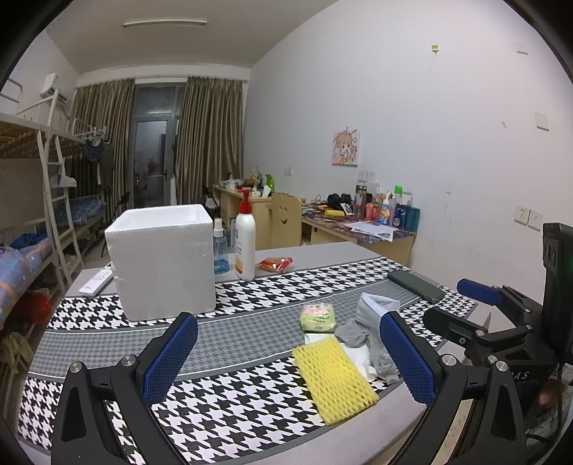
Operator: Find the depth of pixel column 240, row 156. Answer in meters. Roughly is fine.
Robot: 3.7m
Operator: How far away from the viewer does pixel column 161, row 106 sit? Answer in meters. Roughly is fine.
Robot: 2.8m
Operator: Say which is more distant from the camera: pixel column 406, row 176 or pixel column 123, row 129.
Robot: pixel column 123, row 129
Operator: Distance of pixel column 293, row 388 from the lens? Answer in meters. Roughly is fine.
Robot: 0.2m
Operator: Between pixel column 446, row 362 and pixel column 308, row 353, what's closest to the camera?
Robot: pixel column 446, row 362
